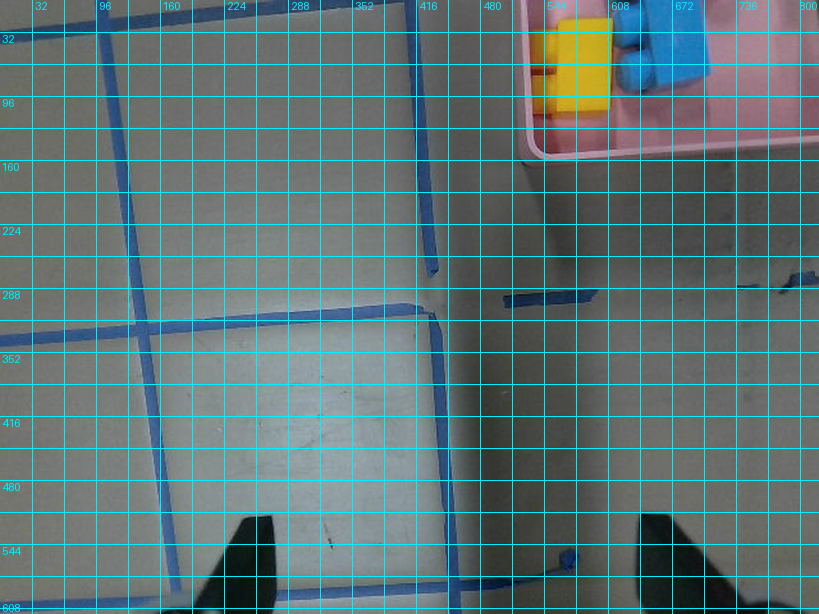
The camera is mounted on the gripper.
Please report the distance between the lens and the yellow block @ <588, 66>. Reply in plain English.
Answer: The yellow block @ <588, 66> is at a depth of 424 millimetres.
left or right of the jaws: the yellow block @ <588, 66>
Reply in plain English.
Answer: The yellow block @ <588, 66> lies to the gripper's right.
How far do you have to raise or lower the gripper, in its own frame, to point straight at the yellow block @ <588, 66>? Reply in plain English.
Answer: Seen from the wrist camera, the yellow block @ <588, 66> sits off the gripper axis vertically, at 203 millimetres up.
